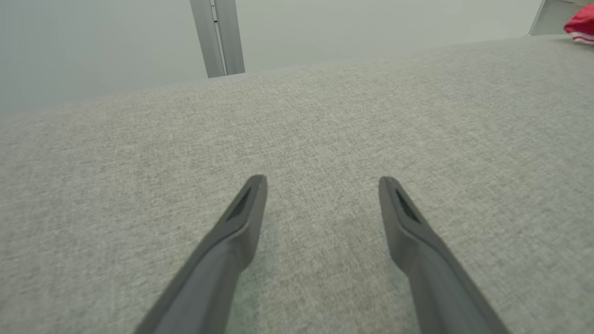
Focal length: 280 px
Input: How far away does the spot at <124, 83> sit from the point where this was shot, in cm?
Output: 51.3 centimetres.
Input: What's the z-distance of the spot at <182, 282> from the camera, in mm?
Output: Around 66 millimetres.
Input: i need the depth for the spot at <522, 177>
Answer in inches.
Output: About 4.9 inches from the camera.
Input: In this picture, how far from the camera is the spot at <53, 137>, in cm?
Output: 17.0 centimetres.
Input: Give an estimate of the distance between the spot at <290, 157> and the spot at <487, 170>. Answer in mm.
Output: About 97 millimetres.
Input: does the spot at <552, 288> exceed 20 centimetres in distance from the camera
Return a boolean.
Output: False
